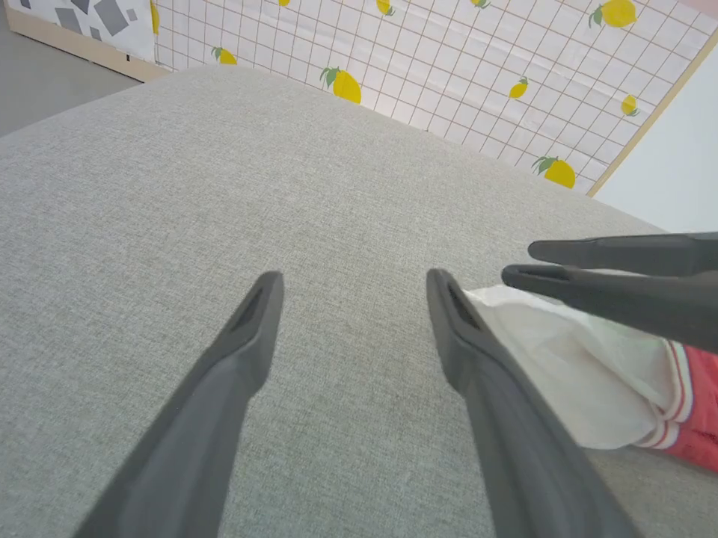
### Is the sleeve at pixel x=574, y=374 at a shallower depth than the lemon-patterned panel at pixel x=461, y=53? Reply YES or NO.
YES

### The spot at x=400, y=107 or the spot at x=218, y=173: which one is nearer the camera?
spot at x=218, y=173

### Can you measure the sleeve at pixel x=574, y=374 to the spot at x=400, y=107? Measure in centimeters.
85.9

### What's the distance to the spot at x=40, y=293 from the camera position? Measure in centimeters.
16.9

